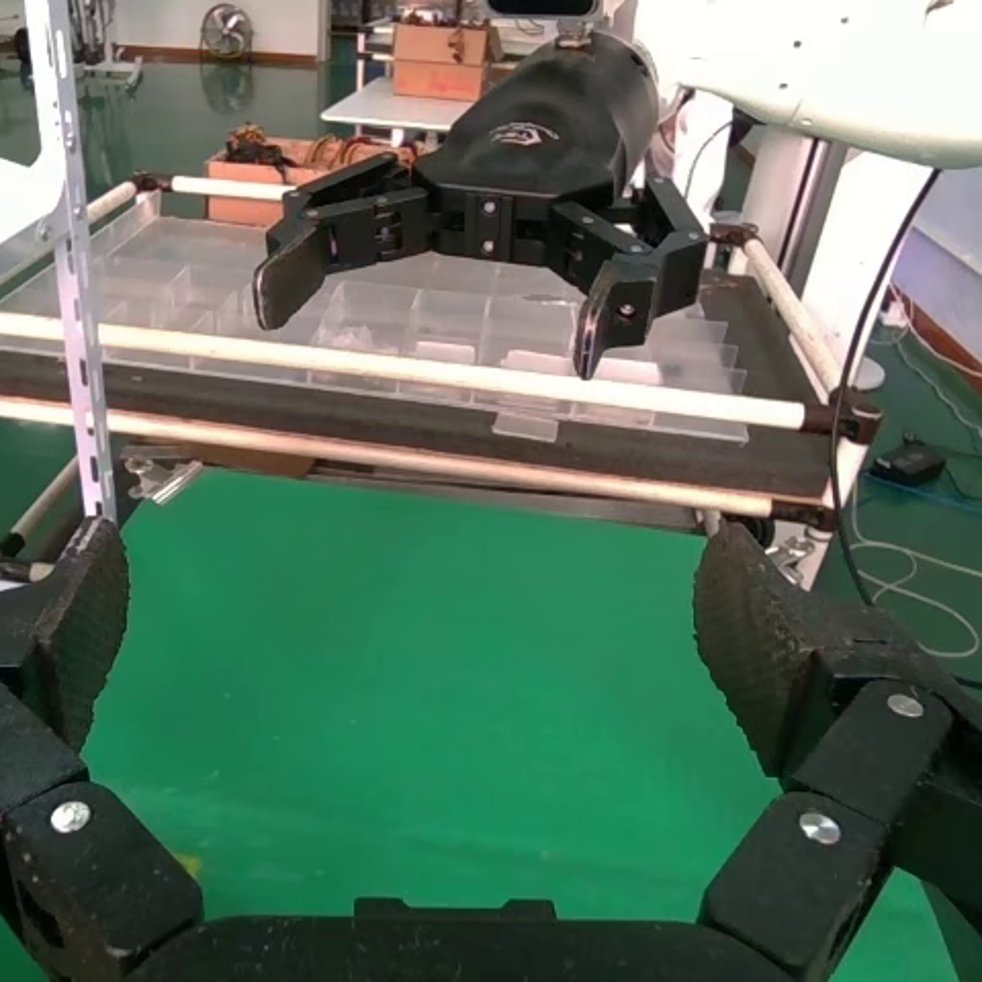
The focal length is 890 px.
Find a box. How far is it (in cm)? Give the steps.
Pixel: (447, 56)
Opposite edges: (395, 61), (489, 63)
Apparent size = √((489 - 395)² + (63 - 61)²) = 94 px
True size ≈ 43.8 cm
Distance = focal length × true size / apparent size = 890 × 43.8 / 94 = 414.7 cm
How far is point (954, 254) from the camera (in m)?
3.160
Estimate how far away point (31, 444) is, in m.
2.389
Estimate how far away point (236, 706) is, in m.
0.640
